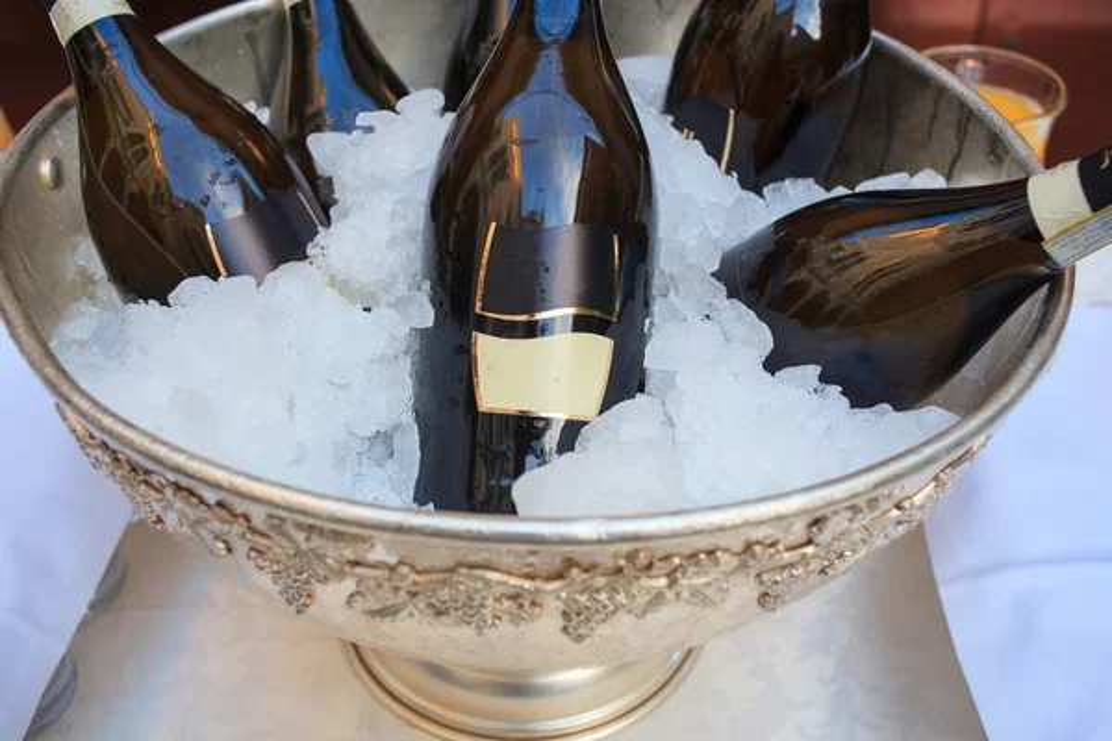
Question: Depth of the drinking glass at [1010, 87] from the viewer? Use inches. Reply in plain English.
Answer: 26.6 inches.

